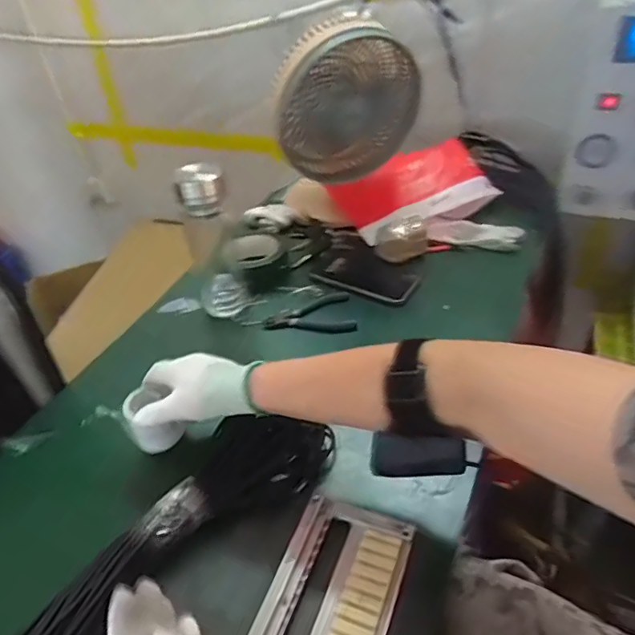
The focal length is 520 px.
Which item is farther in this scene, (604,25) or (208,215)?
(604,25)

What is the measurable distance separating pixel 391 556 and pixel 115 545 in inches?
9.55

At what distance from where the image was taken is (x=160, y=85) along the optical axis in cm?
137.7

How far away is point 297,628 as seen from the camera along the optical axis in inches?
16.65

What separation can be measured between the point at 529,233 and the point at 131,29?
1184mm

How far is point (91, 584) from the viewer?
441mm

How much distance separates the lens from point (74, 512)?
0.613 meters

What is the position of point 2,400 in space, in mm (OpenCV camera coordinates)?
(-384, 101, 637)

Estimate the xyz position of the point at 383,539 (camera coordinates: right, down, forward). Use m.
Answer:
(0.060, 0.200, 0.472)

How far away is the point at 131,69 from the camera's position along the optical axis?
1.364m

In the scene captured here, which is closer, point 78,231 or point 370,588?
point 370,588

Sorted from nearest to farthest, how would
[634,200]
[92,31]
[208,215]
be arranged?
[208,215] < [634,200] < [92,31]

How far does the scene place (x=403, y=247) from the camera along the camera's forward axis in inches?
31.28

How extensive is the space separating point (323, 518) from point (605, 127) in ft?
2.397

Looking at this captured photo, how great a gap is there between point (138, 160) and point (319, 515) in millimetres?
1424

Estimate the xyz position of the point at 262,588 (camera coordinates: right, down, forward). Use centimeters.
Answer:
(-5.2, 25.5, 49.1)

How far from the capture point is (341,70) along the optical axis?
0.701 meters

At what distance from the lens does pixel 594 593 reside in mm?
1046

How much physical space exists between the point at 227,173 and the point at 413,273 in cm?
84.9

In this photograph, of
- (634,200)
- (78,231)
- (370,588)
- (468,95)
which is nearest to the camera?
(370,588)

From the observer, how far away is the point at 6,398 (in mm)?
639

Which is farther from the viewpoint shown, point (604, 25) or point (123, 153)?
point (123, 153)

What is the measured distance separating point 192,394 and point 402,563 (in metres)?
0.243
